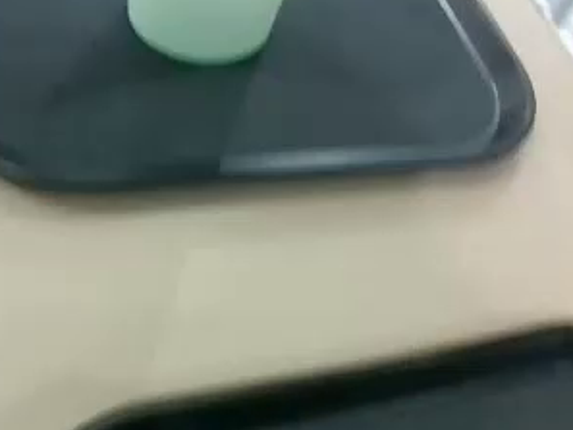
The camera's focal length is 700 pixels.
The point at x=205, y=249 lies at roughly 25.0 cm from the camera.
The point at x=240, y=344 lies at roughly 23.3 cm from the camera.
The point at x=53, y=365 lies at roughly 21.2 cm from the camera.
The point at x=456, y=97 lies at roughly 32.6 cm from the camera.
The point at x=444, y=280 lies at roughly 26.9 cm from the camera.
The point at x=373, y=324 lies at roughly 25.0 cm from the camera.
